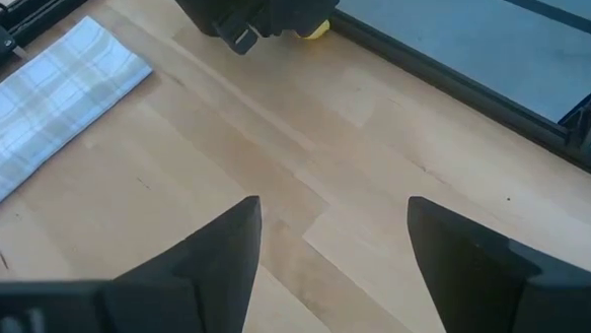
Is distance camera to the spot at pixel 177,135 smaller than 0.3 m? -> no
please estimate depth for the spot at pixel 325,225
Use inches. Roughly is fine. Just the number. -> 14
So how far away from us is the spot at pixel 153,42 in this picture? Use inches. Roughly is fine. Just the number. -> 20
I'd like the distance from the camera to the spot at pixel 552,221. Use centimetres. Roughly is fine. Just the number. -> 31
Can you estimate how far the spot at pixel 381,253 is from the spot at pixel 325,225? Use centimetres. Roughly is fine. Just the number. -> 6
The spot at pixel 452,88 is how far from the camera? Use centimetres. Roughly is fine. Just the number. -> 38
